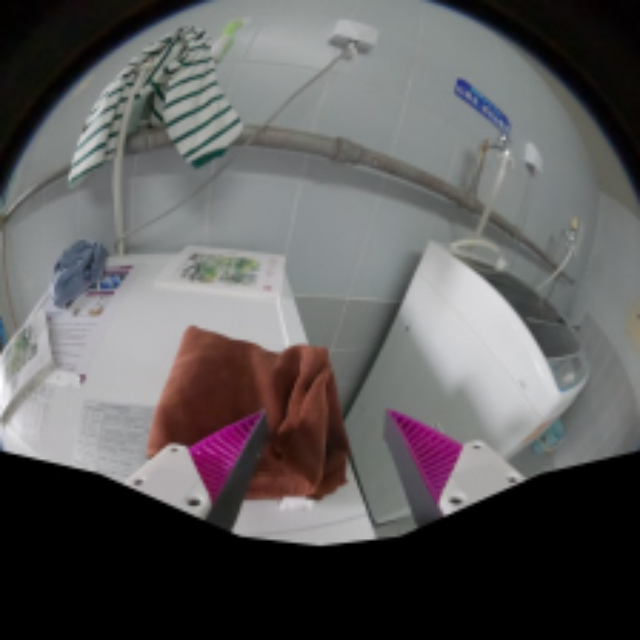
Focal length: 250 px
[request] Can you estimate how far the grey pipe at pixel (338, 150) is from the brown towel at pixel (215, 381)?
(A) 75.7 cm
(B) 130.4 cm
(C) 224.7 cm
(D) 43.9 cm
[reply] (D) 43.9 cm
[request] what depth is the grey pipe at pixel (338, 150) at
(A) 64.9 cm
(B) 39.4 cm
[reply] (B) 39.4 cm
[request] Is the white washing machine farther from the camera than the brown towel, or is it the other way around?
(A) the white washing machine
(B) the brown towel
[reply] (A) the white washing machine
